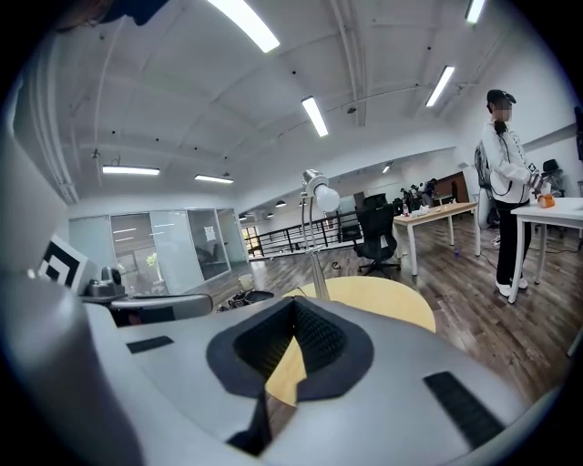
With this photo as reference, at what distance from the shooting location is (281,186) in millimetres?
4555

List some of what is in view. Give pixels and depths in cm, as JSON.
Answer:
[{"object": "lamp", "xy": [326, 198], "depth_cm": 28.9}]

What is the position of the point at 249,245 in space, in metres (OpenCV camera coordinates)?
(-1.904, 0.678, 5.756)

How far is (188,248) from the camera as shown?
351.8 centimetres

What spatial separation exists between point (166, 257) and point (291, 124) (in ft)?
16.088

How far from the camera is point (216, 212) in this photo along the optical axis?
463.6 centimetres

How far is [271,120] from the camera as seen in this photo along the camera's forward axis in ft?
9.460

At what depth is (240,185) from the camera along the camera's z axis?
524.7cm

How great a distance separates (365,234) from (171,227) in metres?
4.691

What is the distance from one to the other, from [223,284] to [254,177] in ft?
12.468

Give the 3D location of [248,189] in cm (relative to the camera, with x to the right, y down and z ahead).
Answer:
(-176.5, -156.4, 513.6)

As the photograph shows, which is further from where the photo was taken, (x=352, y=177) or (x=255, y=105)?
(x=352, y=177)

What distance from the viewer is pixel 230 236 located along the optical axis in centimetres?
513.6

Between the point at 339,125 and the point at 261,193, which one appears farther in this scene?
the point at 261,193

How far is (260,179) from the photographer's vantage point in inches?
190.41

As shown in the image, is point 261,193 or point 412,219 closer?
point 412,219

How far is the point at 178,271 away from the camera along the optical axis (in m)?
3.117

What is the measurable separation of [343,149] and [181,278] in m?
5.944
